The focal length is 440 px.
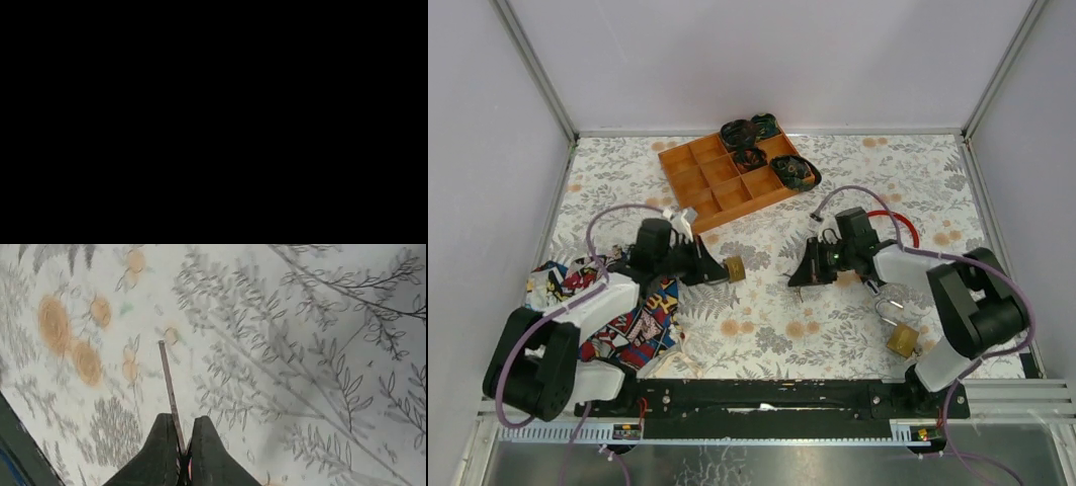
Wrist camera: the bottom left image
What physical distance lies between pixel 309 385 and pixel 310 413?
0.46 inches

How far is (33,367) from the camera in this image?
32.1cm

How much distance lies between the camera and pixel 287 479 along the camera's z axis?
0.622ft

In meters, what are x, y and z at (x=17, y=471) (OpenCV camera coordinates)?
(-0.178, 0.097, 0.386)

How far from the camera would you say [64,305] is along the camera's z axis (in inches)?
10.77

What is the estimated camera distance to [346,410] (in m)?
0.17

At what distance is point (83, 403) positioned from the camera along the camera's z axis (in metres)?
0.28

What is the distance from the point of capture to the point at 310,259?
16.0 cm

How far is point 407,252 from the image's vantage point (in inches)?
5.48

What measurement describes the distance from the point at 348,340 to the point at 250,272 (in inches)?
1.91

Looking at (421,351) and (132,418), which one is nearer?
(421,351)

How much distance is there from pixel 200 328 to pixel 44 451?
207mm

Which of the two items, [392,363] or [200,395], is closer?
[392,363]

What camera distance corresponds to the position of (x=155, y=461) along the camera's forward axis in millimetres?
99

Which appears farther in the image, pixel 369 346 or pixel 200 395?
pixel 200 395

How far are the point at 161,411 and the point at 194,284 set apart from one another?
0.07 meters

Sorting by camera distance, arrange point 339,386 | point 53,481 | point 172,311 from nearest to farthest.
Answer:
point 339,386
point 172,311
point 53,481

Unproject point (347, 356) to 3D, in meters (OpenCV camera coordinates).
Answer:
(0.048, -0.003, 0.159)

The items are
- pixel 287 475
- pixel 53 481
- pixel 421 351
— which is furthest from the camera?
pixel 53 481

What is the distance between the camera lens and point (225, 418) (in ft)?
0.67

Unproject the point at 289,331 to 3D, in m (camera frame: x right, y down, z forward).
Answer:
(0.030, -0.013, 0.173)

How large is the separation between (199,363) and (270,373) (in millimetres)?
40
